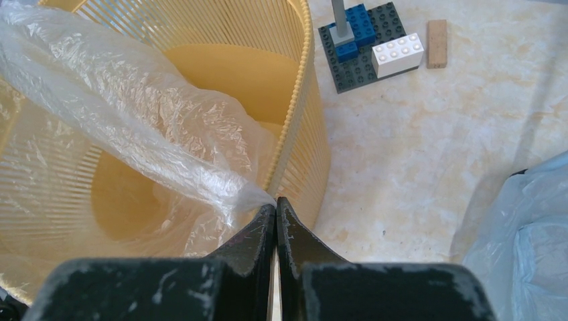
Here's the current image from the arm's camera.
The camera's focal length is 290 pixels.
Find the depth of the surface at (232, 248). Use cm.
8.3 centimeters

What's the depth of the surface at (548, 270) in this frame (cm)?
31.1 centimeters

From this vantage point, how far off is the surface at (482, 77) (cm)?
41.9 centimeters

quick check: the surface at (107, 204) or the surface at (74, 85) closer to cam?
the surface at (74, 85)

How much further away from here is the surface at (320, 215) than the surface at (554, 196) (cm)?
12.9 centimeters

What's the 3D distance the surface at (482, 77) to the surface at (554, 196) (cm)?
19.9 centimeters

